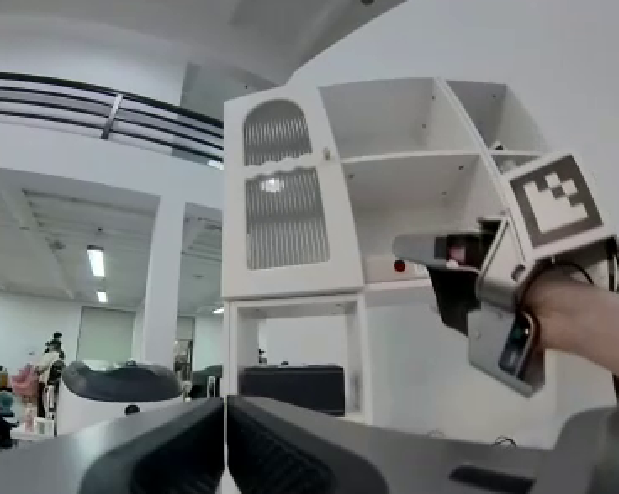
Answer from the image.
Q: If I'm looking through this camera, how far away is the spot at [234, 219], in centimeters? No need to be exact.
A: 59 centimeters.
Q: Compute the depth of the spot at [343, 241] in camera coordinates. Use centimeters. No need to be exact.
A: 56 centimeters.
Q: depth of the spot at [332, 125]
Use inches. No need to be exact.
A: 36 inches.
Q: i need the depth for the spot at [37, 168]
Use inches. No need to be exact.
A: 46 inches.
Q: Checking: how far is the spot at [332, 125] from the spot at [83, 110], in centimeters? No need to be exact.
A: 247 centimeters.
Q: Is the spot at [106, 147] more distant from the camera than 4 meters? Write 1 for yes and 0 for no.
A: 0
